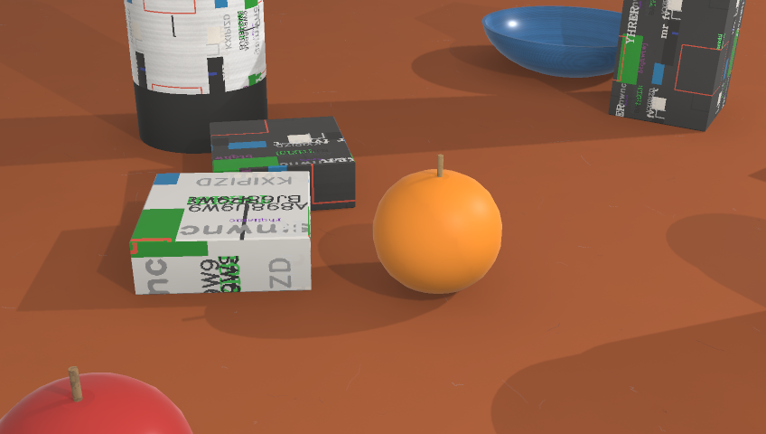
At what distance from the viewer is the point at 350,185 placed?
0.482 metres

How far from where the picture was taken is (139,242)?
38.7cm

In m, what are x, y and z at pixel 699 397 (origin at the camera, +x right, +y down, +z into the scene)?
(0.124, 0.070, 0.336)

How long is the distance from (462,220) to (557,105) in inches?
12.50

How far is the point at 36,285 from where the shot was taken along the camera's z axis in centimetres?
40.5

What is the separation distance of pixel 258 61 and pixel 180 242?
20.9 cm

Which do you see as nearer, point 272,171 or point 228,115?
point 272,171

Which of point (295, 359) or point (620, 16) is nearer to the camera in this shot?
point (295, 359)

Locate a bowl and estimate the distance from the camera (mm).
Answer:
(556, 32), 809 mm

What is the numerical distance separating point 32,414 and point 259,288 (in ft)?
0.568

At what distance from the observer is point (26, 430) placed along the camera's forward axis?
9.06 inches

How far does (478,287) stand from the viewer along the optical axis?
411 millimetres

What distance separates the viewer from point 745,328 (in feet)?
1.252

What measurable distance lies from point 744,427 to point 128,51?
2.070 ft

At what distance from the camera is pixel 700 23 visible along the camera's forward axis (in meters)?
0.587

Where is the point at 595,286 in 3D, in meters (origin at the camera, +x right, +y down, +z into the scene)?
(0.102, 0.033, 0.413)

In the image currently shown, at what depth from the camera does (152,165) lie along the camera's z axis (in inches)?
21.31

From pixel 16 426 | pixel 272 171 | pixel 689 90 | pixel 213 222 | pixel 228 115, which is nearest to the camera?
pixel 16 426
